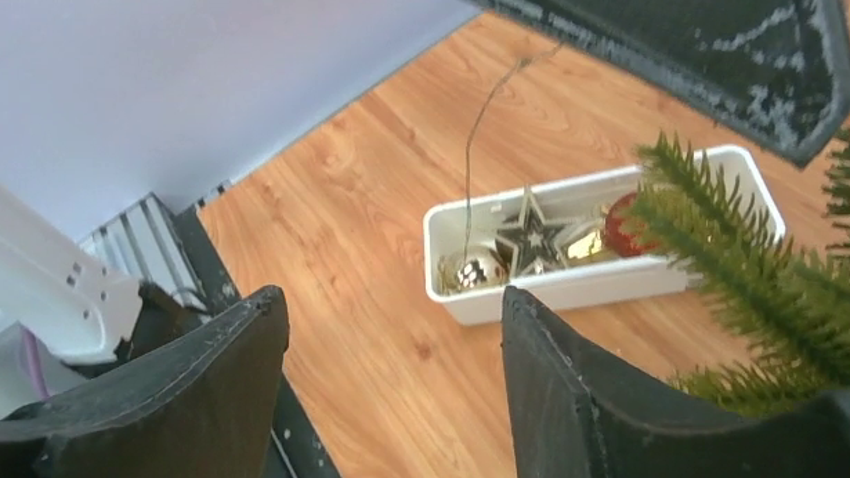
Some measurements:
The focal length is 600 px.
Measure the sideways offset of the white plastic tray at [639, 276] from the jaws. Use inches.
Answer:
The sideways correction needed to align the end effector with the white plastic tray at [639, 276] is 7.2 inches to the right.
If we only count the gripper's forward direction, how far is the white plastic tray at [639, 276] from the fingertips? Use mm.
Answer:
The remaining forward travel before the fingers are even with the white plastic tray at [639, 276] is 187 millimeters.
